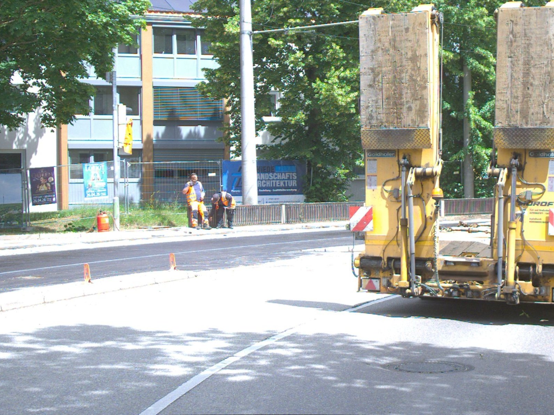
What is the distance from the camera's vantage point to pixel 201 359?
10284 millimetres

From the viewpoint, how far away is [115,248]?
26.5 metres

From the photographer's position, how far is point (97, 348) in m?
11.0

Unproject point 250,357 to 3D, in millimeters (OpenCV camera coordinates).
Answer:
(-232, 1320, 10524)

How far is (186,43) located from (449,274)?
125 ft

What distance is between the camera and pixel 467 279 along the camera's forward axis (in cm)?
1297

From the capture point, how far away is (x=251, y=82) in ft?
143

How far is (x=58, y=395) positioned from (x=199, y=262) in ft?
44.5

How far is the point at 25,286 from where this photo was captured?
17.1 meters

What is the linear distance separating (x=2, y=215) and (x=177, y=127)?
13.5 meters

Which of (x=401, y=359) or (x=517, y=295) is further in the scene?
(x=517, y=295)

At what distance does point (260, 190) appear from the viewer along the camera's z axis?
35.8 metres

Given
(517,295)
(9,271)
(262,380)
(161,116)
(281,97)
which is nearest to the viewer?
(262,380)

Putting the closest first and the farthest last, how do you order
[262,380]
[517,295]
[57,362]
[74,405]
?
[74,405] < [262,380] < [57,362] < [517,295]

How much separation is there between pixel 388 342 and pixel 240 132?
109 ft

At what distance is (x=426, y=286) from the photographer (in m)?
13.1

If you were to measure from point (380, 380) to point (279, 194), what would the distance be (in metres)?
33.1

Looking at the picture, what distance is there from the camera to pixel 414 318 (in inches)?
534

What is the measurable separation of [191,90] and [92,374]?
4132 centimetres

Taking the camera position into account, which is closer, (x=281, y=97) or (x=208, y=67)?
(x=281, y=97)

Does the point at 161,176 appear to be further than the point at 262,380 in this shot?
Yes

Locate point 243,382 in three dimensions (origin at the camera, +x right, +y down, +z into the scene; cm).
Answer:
(-26, 134, 913)

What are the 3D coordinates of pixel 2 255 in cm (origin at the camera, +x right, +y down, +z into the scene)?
(-553, 97, 2387)
